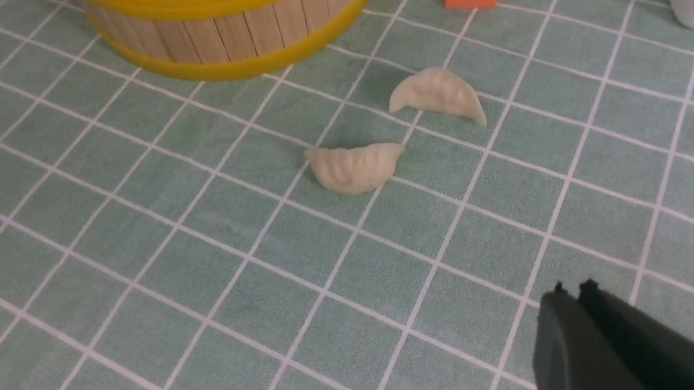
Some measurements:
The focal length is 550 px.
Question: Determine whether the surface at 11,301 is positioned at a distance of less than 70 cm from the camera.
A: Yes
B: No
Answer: A

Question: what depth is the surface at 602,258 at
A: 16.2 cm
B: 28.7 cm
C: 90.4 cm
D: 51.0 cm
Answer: B

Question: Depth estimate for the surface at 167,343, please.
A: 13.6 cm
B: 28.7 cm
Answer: B

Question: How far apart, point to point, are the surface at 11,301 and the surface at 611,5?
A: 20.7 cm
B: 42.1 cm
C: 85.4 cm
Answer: B

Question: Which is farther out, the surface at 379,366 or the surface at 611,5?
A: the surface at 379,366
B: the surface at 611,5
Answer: B

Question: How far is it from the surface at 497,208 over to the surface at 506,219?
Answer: 0.8 cm.

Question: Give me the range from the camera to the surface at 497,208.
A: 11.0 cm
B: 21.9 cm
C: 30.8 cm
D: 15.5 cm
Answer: C

